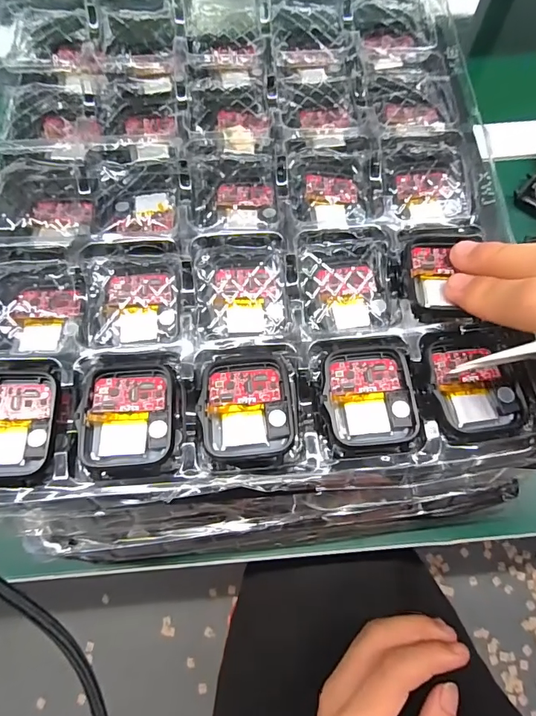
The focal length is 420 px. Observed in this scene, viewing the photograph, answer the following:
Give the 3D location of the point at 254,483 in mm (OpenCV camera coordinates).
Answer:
(-5, 50, 169)

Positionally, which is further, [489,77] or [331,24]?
[489,77]

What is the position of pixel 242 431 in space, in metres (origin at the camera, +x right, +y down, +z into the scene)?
(-0.010, 0.030, 0.176)

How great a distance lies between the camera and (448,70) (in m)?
0.23

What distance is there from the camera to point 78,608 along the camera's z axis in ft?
3.15

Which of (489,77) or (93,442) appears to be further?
(489,77)

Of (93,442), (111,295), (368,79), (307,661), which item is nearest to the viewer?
(93,442)

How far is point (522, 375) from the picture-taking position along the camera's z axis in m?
0.18

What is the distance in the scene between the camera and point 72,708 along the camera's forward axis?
834mm

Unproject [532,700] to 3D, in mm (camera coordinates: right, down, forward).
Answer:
(511, 660, 813)

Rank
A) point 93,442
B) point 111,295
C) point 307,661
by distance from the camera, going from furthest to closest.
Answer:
point 307,661, point 111,295, point 93,442

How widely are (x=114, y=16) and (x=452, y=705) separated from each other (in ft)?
1.46

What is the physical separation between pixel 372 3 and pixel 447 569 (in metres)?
0.99

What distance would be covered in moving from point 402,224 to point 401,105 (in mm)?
83

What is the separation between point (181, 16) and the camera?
9.81 inches

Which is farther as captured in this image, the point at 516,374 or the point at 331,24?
the point at 331,24

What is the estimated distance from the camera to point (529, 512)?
0.28 m

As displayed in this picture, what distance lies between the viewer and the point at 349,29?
250 mm

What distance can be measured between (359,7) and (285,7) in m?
0.04

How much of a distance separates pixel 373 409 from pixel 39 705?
1.04 metres

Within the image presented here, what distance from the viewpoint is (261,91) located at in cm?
23.6

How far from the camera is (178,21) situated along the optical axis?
0.25m

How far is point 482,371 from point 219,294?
12.5 centimetres
